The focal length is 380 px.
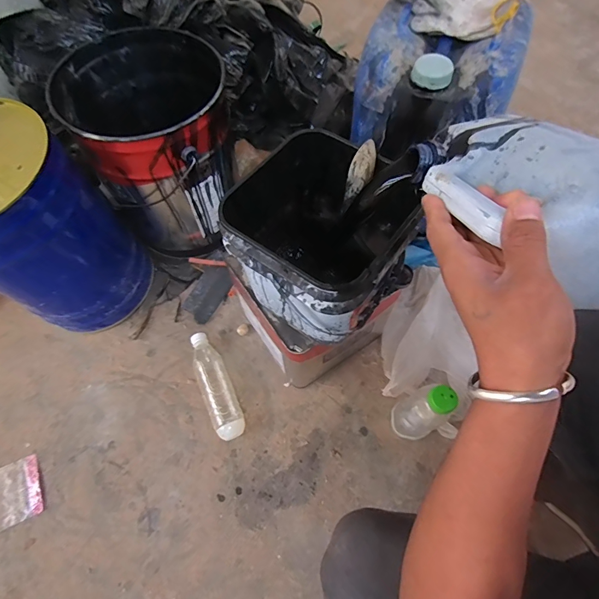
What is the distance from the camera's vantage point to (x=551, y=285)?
0.216 metres

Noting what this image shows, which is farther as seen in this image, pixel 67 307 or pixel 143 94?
pixel 143 94

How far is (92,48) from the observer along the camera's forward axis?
68.4cm

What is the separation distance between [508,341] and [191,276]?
75.6 centimetres

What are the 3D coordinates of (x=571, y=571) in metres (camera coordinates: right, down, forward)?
(0.303, 0.303, 0.420)

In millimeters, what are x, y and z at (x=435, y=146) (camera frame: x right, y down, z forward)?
(127, -143, 353)

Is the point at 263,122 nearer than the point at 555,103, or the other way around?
the point at 263,122

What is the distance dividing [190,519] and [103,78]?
84.2cm

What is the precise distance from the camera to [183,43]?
0.701 m

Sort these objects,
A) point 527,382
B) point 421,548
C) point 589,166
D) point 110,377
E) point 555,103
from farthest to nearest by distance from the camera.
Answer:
point 555,103, point 110,377, point 421,548, point 589,166, point 527,382

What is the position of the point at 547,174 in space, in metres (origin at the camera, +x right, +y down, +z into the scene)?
(0.180, -0.090, 0.273)

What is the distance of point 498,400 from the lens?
0.243m

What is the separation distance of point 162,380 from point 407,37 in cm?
77.6

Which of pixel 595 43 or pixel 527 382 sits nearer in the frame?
pixel 527 382

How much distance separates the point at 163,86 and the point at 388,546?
0.900m

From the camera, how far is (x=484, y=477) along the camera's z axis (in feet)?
0.854

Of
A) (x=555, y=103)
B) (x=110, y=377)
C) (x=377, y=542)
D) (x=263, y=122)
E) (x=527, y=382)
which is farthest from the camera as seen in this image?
(x=555, y=103)

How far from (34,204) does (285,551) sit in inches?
27.39

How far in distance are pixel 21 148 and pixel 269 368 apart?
1.824 ft

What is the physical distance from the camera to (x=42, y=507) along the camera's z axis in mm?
675

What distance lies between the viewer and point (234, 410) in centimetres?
72.8

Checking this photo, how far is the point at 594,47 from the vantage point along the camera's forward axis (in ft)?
4.117

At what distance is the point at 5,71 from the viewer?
0.778 meters
